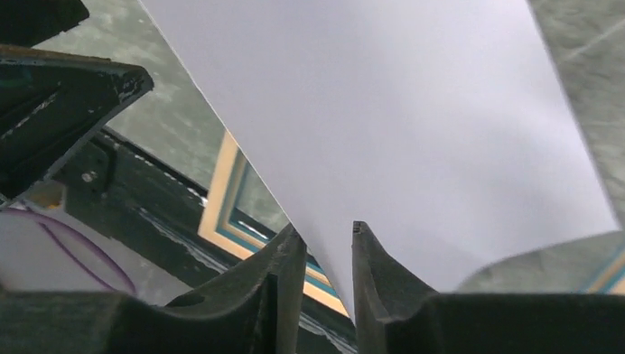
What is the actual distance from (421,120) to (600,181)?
135 millimetres

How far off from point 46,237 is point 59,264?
0.127 feet

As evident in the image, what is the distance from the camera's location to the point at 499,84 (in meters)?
0.264

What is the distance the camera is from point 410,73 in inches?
11.06

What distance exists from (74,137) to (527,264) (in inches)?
12.58

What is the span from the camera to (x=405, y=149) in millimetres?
303

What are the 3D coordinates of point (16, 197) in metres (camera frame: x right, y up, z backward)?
(-0.121, -0.008, -0.170)

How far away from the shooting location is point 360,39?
276 millimetres

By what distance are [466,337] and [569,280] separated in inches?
13.34

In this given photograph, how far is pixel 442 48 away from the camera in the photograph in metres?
0.268

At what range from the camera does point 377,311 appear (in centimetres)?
6.5

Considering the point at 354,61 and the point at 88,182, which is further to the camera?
the point at 88,182

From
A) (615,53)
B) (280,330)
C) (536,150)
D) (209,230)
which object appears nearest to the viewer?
(280,330)

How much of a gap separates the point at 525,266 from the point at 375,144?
15.9cm

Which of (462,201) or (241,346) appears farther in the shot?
(462,201)

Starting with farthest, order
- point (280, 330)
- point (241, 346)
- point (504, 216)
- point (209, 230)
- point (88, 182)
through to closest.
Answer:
1. point (88, 182)
2. point (209, 230)
3. point (504, 216)
4. point (280, 330)
5. point (241, 346)

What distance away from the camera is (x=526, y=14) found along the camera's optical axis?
0.244 metres

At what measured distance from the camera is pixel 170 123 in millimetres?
380

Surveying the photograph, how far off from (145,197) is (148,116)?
9.0cm

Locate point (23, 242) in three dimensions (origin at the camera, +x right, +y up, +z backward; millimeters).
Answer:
(-375, -85, -536)

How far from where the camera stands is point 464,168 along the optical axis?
0.293 meters

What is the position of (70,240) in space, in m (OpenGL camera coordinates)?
(-0.294, -0.078, -0.499)
